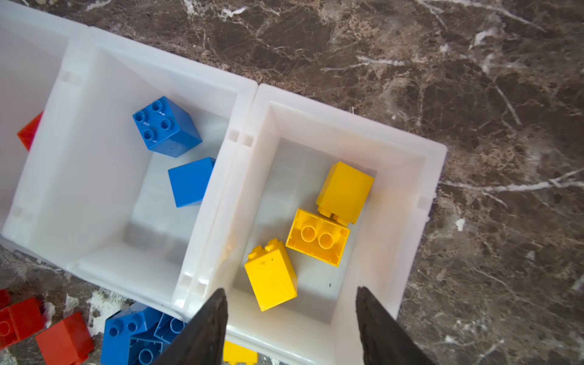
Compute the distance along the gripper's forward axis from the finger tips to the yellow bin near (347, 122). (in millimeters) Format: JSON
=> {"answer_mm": 64}
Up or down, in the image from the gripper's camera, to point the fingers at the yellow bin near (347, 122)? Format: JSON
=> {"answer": "up"}
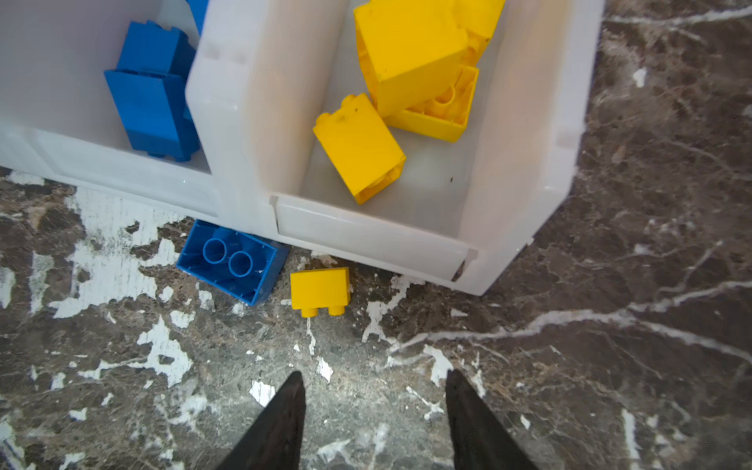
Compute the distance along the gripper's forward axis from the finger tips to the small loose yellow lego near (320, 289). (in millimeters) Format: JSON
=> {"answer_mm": 58}
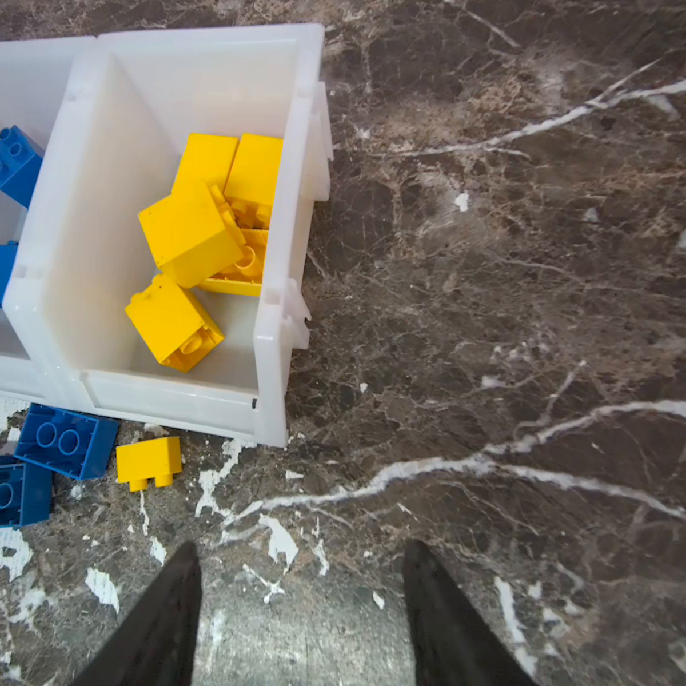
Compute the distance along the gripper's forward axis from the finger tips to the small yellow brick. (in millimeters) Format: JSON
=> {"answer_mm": 103}
